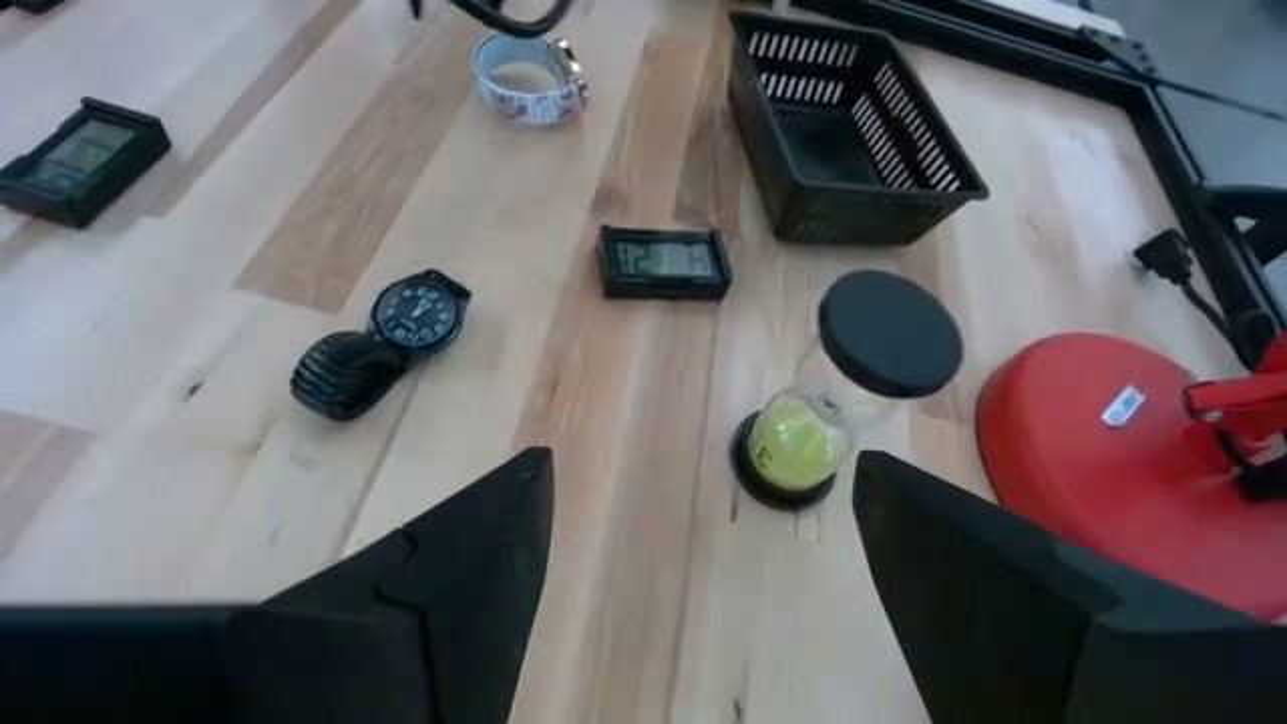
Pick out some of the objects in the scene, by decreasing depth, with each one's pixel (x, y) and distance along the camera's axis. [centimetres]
- black plastic basket: [843, 143], 43.0 cm
- black power plug: [1165, 254], 40.2 cm
- white wristwatch: [558, 57], 40.0 cm
- black digital timer: [632, 262], 31.6 cm
- red round lamp base: [1090, 439], 29.3 cm
- black digital timer: [101, 147], 28.7 cm
- black wristwatch: [415, 318], 26.9 cm

